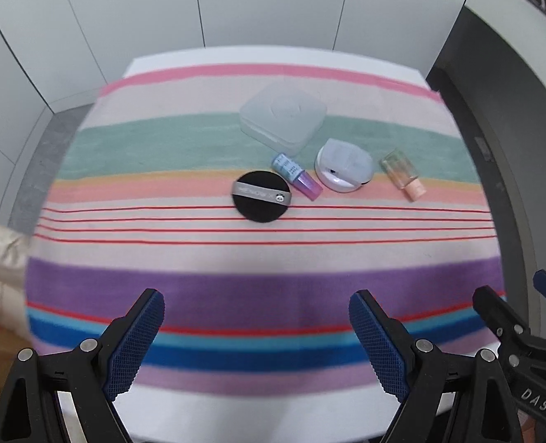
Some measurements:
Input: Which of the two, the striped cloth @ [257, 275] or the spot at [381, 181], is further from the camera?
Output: The spot at [381, 181] is the more distant one.
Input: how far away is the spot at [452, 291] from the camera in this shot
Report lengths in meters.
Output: About 0.224 m from the camera.
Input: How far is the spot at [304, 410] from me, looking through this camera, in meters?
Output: It's roughly 0.177 m from the lens.
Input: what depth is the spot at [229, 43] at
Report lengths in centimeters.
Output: Looks like 73.5 cm.
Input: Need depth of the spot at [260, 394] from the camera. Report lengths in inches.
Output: That's 7.1 in.
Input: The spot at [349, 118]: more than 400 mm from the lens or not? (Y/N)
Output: N
